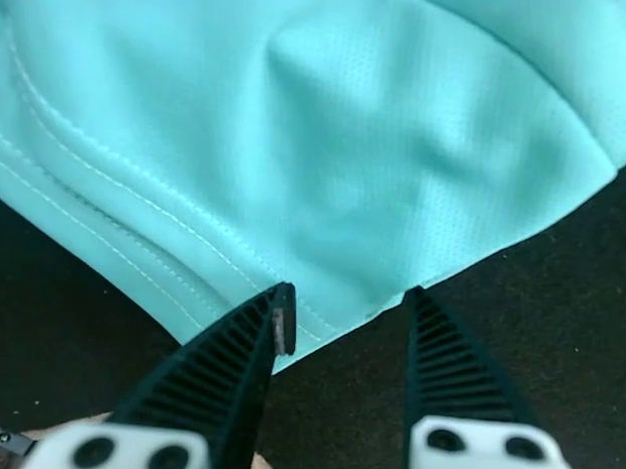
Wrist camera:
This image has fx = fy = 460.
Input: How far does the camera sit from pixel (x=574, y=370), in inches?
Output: 6.2 inches.
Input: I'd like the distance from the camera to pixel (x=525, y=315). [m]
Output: 0.147 metres.
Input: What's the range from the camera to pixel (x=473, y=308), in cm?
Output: 14.7 centimetres.
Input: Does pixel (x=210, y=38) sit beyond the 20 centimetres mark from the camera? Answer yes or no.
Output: No.
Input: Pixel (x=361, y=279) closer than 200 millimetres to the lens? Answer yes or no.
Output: Yes.
